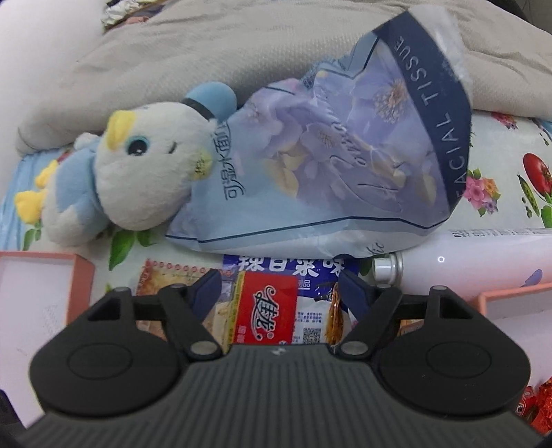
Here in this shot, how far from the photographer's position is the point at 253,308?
0.18m

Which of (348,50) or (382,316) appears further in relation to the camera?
(348,50)

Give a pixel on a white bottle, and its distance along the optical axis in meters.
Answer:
(465, 262), 0.139 meters

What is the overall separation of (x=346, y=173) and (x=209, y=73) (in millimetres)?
211

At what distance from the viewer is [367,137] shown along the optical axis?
12.6cm

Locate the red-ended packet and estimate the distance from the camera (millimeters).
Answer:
(267, 310), 175 millimeters

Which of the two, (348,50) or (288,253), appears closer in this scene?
(288,253)

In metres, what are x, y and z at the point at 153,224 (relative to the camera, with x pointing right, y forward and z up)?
(-0.116, 0.214, -0.010)

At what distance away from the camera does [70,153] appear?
14.09 inches

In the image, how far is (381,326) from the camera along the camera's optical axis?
67mm

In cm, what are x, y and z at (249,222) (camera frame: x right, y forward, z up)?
(-2.3, 19.3, -0.7)

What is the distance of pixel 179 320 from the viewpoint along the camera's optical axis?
6.8 centimetres

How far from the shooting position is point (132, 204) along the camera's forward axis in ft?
0.62

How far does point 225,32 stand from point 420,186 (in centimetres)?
36.3

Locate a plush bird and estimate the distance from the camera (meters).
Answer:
(138, 172), 0.183 meters

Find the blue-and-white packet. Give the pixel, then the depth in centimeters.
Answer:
(310, 272), 18.1 centimeters

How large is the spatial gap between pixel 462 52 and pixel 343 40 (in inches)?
7.64

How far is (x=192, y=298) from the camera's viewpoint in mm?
91

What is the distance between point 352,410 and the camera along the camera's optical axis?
1.44 inches

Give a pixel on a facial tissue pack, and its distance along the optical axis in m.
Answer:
[345,155], 0.140 m

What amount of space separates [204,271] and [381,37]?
221 millimetres

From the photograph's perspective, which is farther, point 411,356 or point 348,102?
point 348,102
